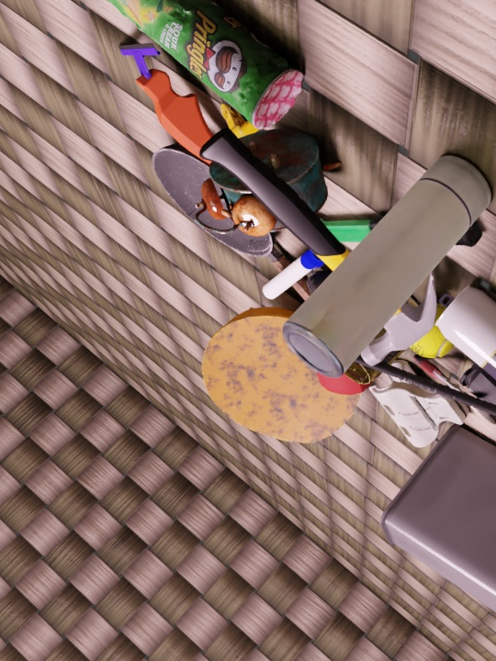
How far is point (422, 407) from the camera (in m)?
1.15
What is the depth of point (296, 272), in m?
1.13
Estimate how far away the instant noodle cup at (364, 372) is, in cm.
106.2
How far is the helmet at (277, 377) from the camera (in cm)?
134.2
